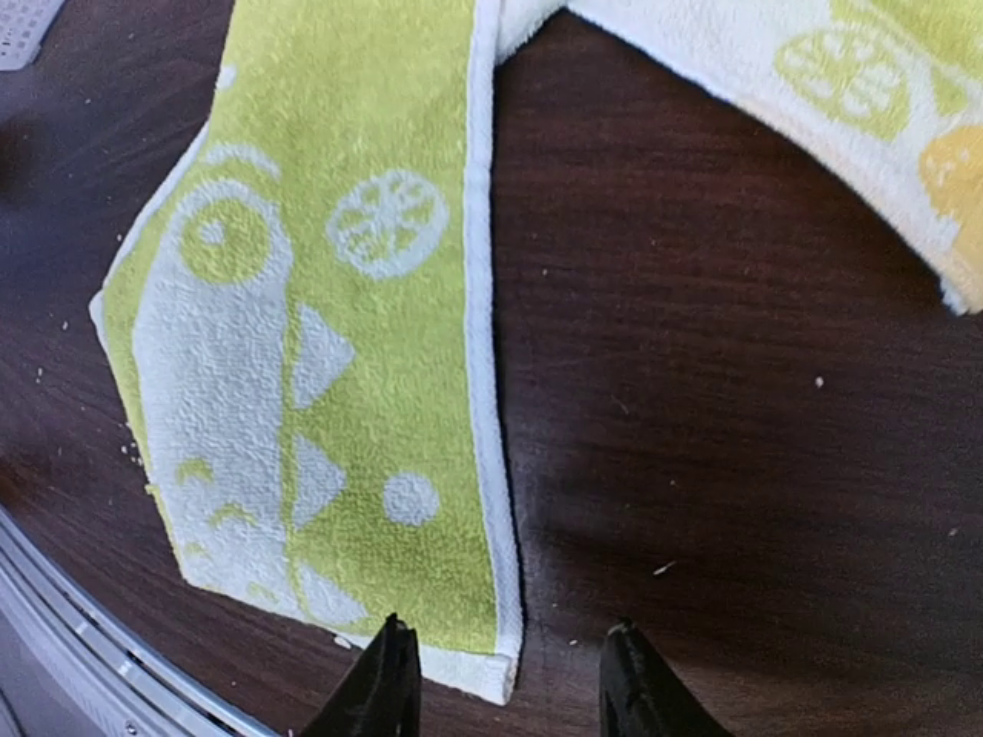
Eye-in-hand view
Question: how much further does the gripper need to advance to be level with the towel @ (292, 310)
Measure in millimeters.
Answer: around 62 mm

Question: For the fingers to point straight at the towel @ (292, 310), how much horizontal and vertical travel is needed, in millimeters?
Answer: left: 56 mm, up: 48 mm

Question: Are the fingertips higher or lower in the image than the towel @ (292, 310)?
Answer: lower

